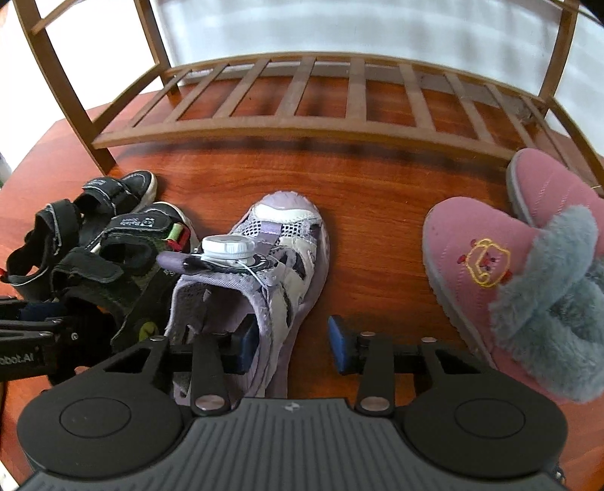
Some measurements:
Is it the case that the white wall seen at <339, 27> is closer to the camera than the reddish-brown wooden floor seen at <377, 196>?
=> No.
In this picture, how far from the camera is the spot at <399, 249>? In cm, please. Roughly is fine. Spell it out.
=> Twenty-two centimetres.
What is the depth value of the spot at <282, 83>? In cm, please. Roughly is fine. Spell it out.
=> Thirty-nine centimetres.
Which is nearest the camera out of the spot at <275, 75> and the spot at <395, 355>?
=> The spot at <395, 355>.
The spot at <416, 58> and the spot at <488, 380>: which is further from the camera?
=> The spot at <416, 58>.
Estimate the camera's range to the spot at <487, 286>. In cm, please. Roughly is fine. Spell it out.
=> Fourteen centimetres.
